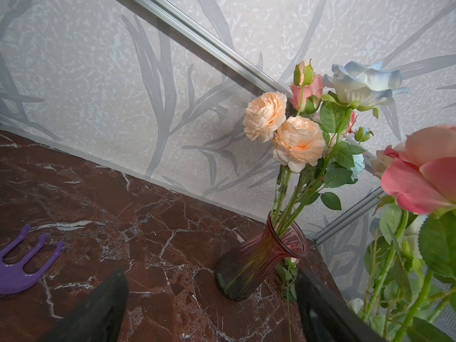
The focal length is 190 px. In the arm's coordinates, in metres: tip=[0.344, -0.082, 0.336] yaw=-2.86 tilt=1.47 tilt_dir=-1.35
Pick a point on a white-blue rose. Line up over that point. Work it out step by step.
White-blue rose: pixel (368, 84)
Spot straight below the gripper: below the picture
Gap right in the picture ≈ 0.145 m
Gap up in the picture ≈ 0.202 m
Picture right, in the arm's axes = (cos(yaw), sin(yaw)) = (cos(-2.86), sin(-2.86)) = (-0.961, -0.278)
Picture up, in the arm's axes = (-sin(yaw), cos(yaw)) = (0.278, -0.961)
Move = gap right × picture right + gap up × picture up = 0.145 × (-0.961, -0.278) + 0.202 × (0.278, -0.961) = (-0.083, -0.234) m
Target = tip + move = (0.344, -0.082) + (-0.083, -0.234) = (0.261, -0.316) m
Distance to move = √((-0.083)² + (-0.234)²) = 0.248 m
Already lined up (within 0.02 m)? 0.248 ≥ 0.02, so no
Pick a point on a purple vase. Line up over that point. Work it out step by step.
Purple vase: pixel (246, 264)
Spot straight below the gripper: below the picture
Gap right in the picture ≈ 0.225 m
Gap up in the picture ≈ 0.194 m
Picture right, in the arm's axes = (cos(yaw), sin(yaw)) = (cos(-2.86), sin(-2.86)) = (-0.961, -0.278)
Picture up, in the arm's axes = (-sin(yaw), cos(yaw)) = (0.278, -0.961)
Move = gap right × picture right + gap up × picture up = 0.225 × (-0.961, -0.278) + 0.194 × (0.278, -0.961) = (-0.162, -0.249) m
Target = tip + move = (0.344, -0.082) + (-0.162, -0.249) = (0.182, -0.331) m
Distance to move = √((-0.162)² + (-0.249)²) = 0.297 m
Already lined up (within 0.02 m)? 0.297 ≥ 0.02, so no
